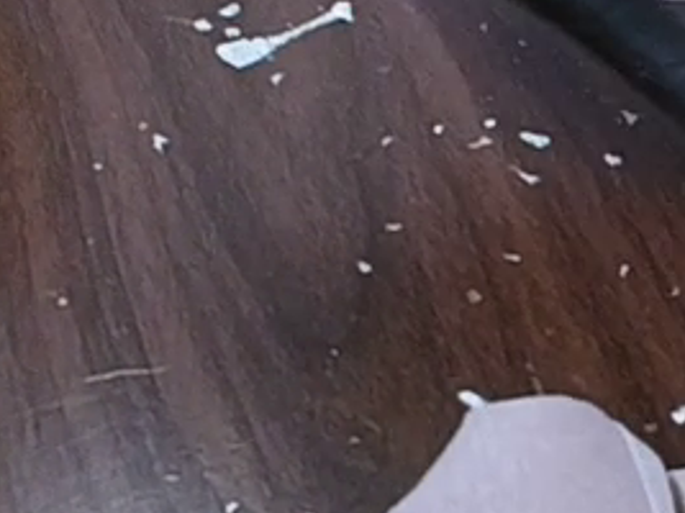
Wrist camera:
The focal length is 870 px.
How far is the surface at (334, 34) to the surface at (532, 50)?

4.4 cm

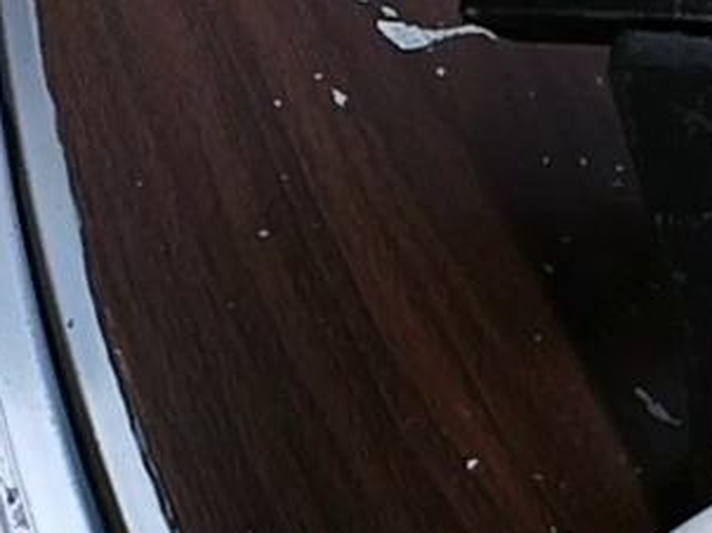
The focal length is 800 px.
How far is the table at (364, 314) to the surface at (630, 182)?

7.8 cm

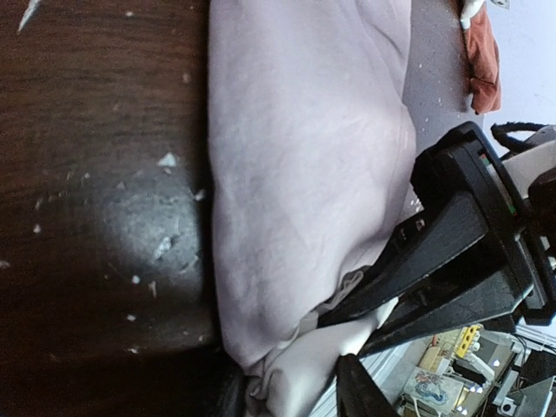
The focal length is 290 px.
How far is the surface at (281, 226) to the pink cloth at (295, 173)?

1.4 cm

